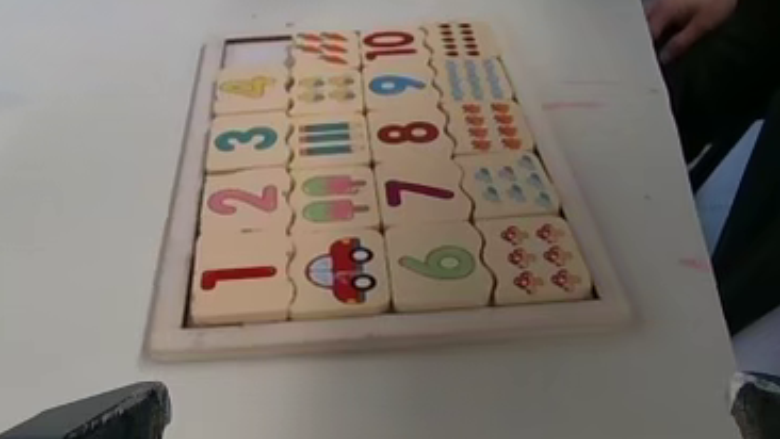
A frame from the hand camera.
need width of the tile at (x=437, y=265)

2.6 cm.

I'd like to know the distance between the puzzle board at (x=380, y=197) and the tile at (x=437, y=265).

3.8 cm.

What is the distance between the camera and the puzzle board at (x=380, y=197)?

26.6 cm.

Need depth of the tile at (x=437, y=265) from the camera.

24.1 cm.

